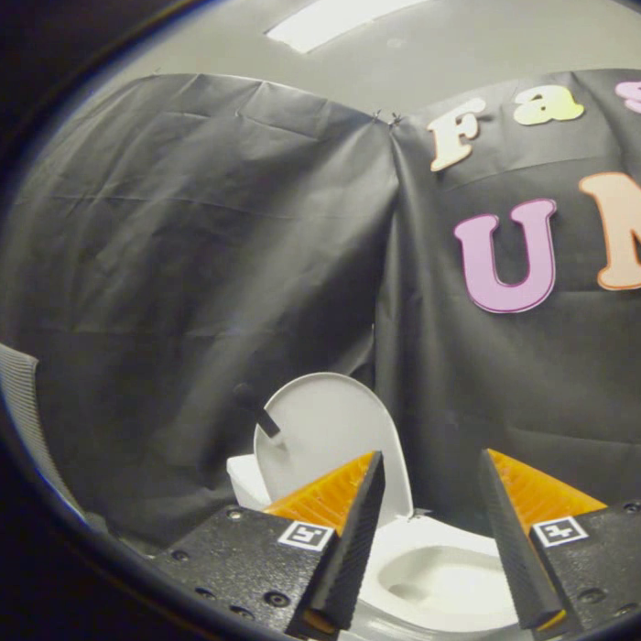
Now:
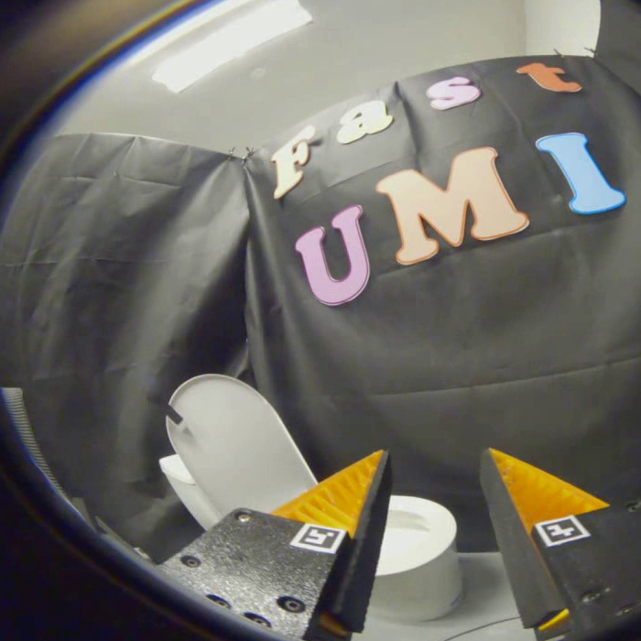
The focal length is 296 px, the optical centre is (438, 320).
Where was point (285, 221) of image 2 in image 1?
[443, 199]
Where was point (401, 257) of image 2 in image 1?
[604, 279]
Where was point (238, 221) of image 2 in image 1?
[384, 188]
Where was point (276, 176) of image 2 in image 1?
[434, 146]
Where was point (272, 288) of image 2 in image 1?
[415, 274]
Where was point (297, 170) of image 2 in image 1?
[463, 144]
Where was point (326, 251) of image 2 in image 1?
[497, 246]
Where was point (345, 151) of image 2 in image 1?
[527, 134]
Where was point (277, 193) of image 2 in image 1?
[434, 166]
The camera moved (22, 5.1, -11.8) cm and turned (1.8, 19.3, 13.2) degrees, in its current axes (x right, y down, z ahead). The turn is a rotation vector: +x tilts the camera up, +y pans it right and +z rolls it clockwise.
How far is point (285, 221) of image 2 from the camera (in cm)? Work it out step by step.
In image 1: (443, 199)
Lens distortion: too large to triangulate
Depth by eye ~ 96.2 cm
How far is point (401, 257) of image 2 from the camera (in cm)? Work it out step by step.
In image 1: (604, 279)
Lens distortion: too large to triangulate
Depth by eye ~ 77.5 cm
